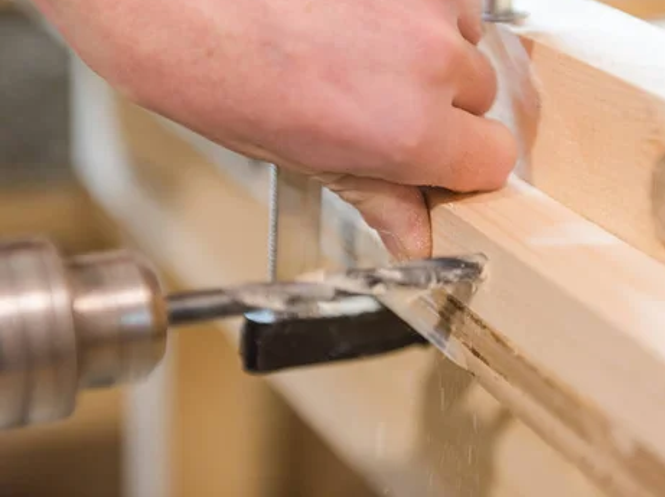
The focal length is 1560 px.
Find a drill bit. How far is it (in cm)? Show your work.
Position in the image: (323, 290)
Edges: (170, 313), (482, 270)
Size in pixels = √((482 - 170)² + (313 - 270)²) = 315 px
True size ≈ 10.5 cm
Distance = focal length · true size / size in pixels = 1560 · 10.5 / 315 = 52.0 cm
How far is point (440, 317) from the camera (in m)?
0.563
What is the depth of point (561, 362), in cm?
49.5
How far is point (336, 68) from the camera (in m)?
0.518
